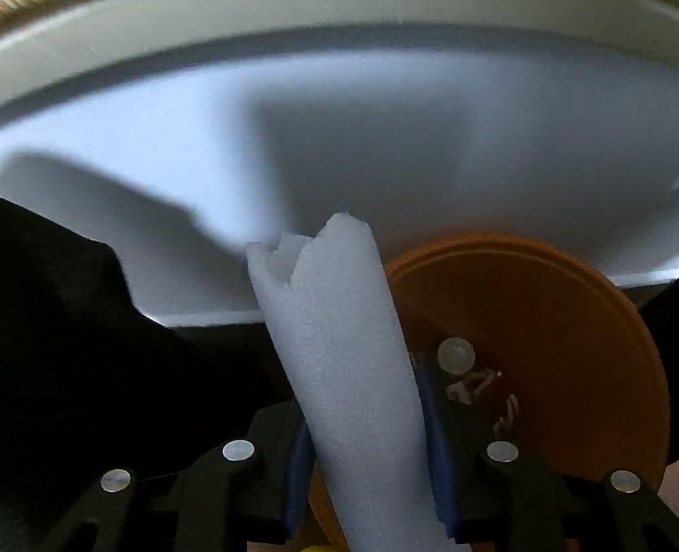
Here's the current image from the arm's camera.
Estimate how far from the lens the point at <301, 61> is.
0.120 m.
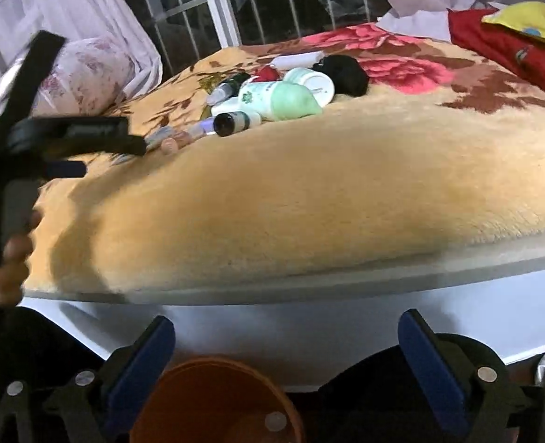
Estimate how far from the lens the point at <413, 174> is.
0.145 m.
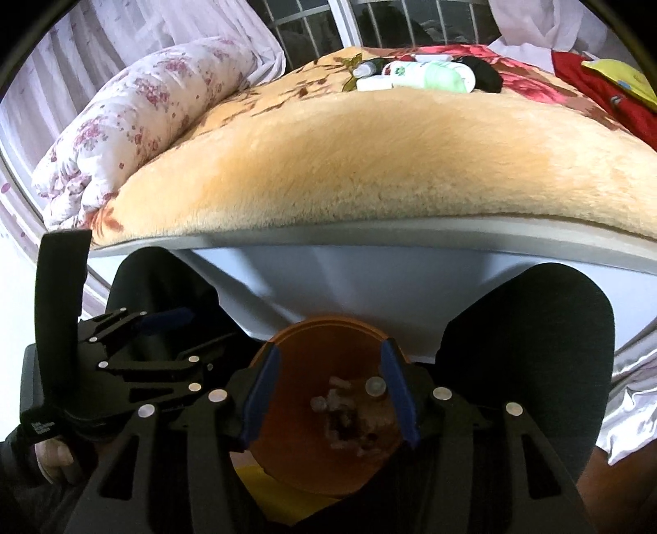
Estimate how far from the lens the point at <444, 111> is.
0.116 m.
